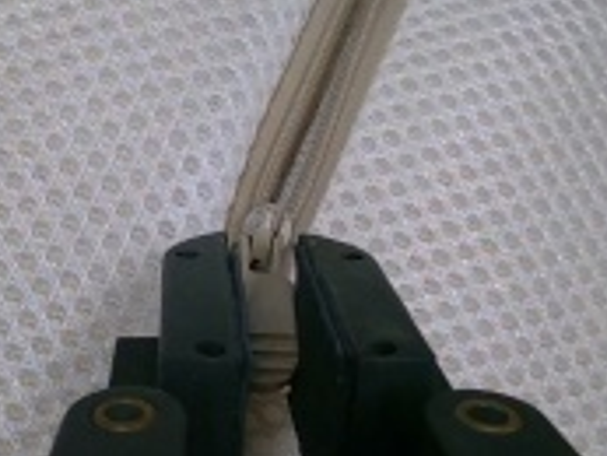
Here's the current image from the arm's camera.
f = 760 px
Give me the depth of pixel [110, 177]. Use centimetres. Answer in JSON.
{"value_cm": 12.1}
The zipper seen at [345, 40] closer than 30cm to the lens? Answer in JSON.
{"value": true}
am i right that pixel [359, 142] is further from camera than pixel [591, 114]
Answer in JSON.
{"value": false}
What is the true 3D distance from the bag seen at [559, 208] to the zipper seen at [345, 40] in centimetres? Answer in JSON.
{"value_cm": 4.8}
